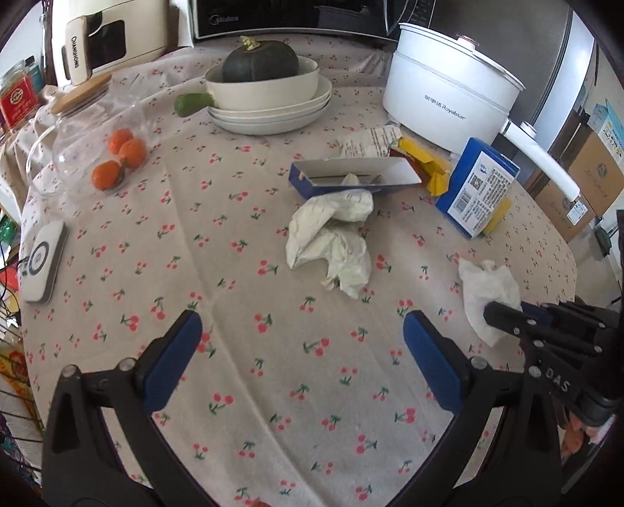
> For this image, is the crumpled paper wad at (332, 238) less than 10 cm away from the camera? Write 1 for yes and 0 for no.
0
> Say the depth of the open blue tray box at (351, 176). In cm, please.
Approximately 16.9 cm.
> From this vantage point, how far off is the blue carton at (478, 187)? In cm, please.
Approximately 17.7 cm.
